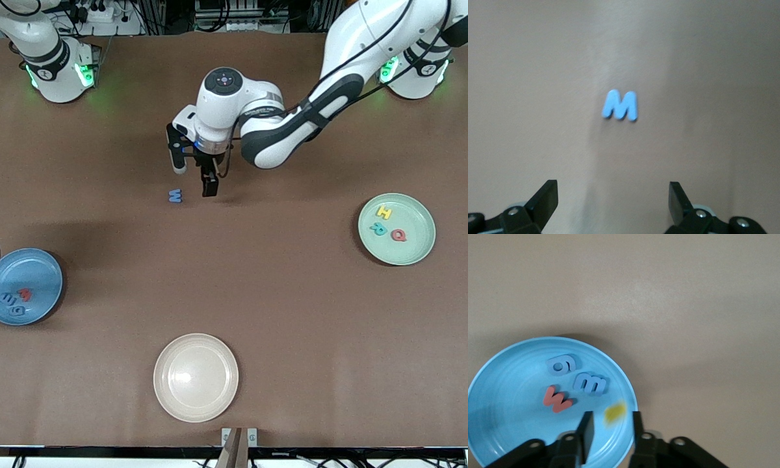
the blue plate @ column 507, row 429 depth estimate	23 centimeters.
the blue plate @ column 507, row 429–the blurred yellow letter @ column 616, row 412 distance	14 centimeters.
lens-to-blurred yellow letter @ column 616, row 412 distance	25 centimeters.
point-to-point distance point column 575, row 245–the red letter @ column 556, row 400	19 centimeters.
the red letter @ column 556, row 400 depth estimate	23 centimeters.
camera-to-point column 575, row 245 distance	22 centimeters.
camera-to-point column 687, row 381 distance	26 centimeters.
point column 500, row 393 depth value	22 centimeters.
